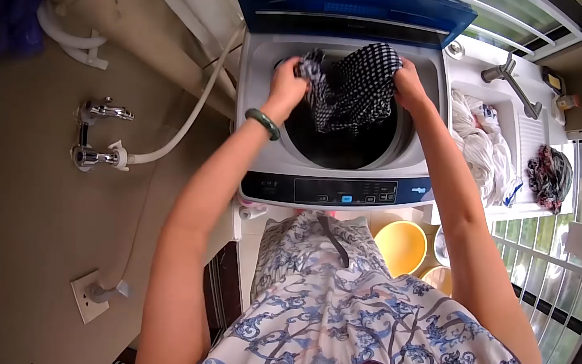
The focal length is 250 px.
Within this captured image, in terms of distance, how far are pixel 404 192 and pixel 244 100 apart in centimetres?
44.6

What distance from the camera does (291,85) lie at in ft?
1.253

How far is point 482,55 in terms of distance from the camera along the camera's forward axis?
2.055 ft

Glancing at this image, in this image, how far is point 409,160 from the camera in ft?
1.892

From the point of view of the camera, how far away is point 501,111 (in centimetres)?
71.5

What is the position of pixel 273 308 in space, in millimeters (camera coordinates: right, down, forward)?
(-24, 155, 283)

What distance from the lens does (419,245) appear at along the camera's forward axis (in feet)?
4.166

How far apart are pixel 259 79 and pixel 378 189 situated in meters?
0.384

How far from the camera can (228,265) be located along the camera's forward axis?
1.480m

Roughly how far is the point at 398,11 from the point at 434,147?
0.330 m

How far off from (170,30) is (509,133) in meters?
1.151

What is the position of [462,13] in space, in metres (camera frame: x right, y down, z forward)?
(0.351, -0.359, 0.354)

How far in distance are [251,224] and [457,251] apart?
1331mm

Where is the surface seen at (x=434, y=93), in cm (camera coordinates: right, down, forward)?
(36.9, -23.2, 55.1)

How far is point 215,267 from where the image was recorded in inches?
59.69

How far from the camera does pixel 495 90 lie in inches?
25.17

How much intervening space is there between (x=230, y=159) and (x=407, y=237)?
3.968 feet

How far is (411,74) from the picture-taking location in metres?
0.390
